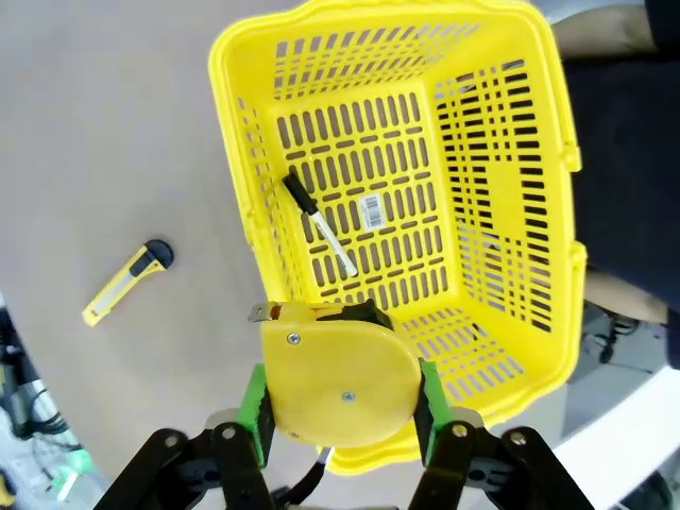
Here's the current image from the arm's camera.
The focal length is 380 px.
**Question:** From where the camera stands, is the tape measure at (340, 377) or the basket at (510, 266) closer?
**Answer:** The tape measure, it seems.

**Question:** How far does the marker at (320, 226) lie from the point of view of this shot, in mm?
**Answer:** The marker at (320, 226) sits about 411 millimetres away.

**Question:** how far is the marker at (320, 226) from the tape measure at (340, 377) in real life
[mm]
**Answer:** Estimated: 302 millimetres.

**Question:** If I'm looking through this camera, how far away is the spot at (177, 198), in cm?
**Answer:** Its depth is about 38.9 centimetres.

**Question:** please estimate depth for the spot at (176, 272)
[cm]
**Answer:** Somewhere near 40.8 centimetres.

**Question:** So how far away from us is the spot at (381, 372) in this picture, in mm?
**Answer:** 119 millimetres or so.

